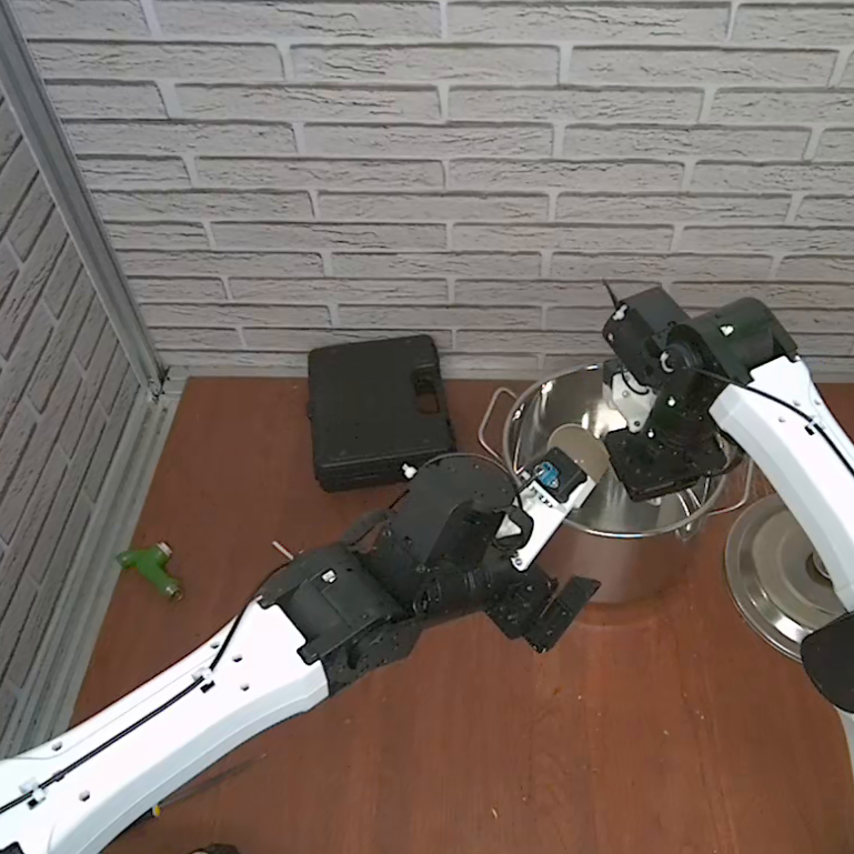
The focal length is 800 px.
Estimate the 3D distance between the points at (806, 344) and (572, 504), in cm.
77.5
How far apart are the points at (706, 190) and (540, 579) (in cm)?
64.3
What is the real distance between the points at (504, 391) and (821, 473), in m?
0.488
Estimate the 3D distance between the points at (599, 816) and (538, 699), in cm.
13.9
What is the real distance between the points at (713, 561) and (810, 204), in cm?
47.9
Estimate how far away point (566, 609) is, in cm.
62.3
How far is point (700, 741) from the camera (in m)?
0.885
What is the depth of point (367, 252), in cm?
110.4
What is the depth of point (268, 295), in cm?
116.0
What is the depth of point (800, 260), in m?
1.116
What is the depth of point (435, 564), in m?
0.534
